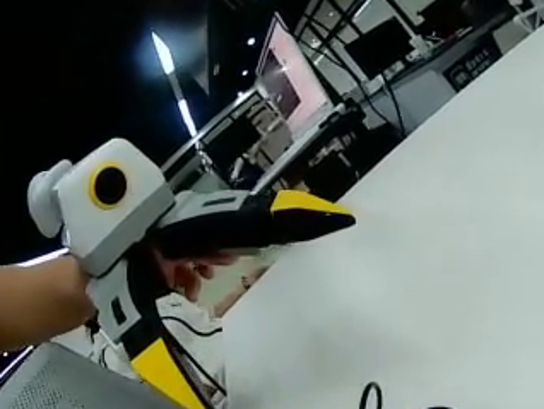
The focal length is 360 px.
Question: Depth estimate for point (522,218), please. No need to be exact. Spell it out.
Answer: twenty centimetres

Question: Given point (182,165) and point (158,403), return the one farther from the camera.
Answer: point (182,165)

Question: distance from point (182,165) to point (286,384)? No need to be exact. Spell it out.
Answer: four hundred seventy-five centimetres

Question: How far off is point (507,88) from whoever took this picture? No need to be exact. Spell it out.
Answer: forty-four centimetres

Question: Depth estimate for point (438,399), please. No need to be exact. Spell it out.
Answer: fourteen centimetres

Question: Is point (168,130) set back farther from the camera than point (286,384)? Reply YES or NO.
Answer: YES

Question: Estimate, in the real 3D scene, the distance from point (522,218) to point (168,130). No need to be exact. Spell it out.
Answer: four hundred eighty-four centimetres

